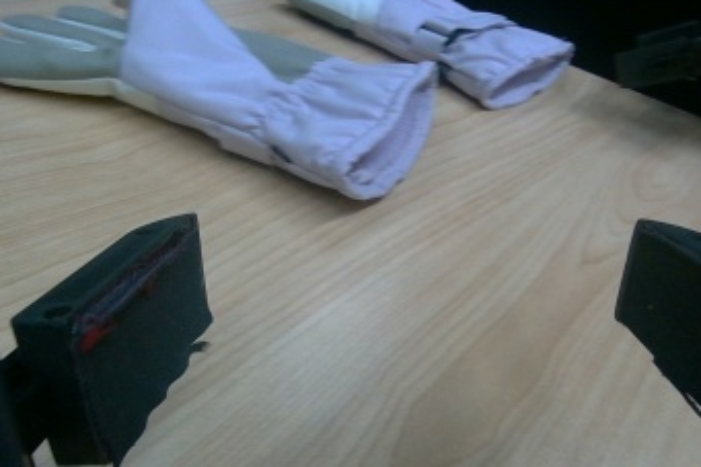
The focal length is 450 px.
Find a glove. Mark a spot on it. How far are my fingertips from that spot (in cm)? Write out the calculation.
Where the fingertips would meet: pixel (408, 250), depth ≈ 11.4 cm
Glove: pixel (323, 116), depth ≈ 19.8 cm
Ahead = object depth - fingertip depth = 19.8 - 11.4 = 8.4 cm
Right of the fingertips ≈ -3.0 cm
Down from the fingertips ≈ -5.4 cm
Distance = √(ahead² + right² + down²) = √(8.4² + (-3.0)² + (-5.4)²) = 10.4 cm
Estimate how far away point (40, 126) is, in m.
0.214
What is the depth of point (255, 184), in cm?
20.4
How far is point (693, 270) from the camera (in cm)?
7.4
